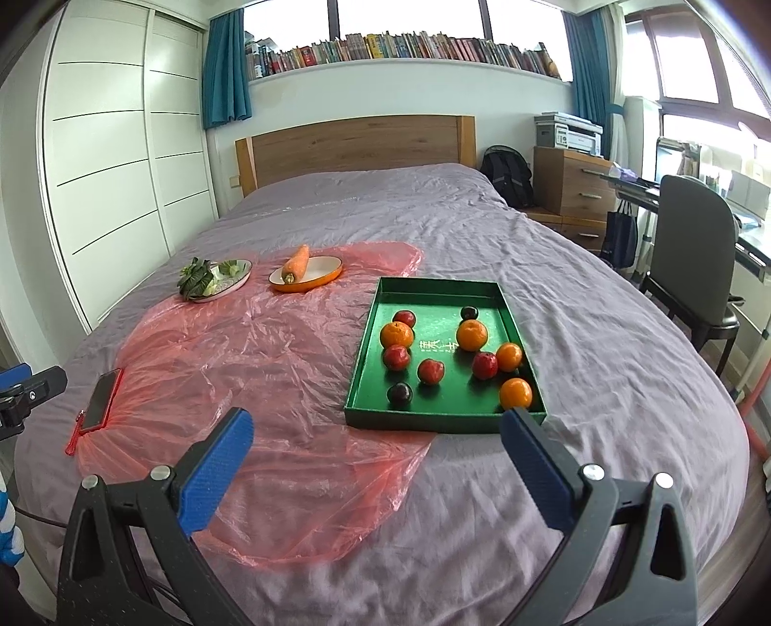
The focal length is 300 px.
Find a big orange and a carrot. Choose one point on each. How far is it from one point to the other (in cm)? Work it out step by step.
Big orange: at (472, 333), depth ≈ 38.6 cm
Carrot: at (293, 270), depth ≈ 60.7 cm
Difference in the image plane ≈ 33.1 cm
Depth difference = 60.7 - 38.6 = 22.1 cm
Distance = sqrt(difference in the image plane^2 + depth difference^2) = sqrt(33.1^2 + 22.1^2) = 39.8 cm
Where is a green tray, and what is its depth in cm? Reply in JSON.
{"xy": [464, 403], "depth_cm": 32.7}
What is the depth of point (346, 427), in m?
0.31
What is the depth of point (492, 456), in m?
0.26
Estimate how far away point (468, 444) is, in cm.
28.0
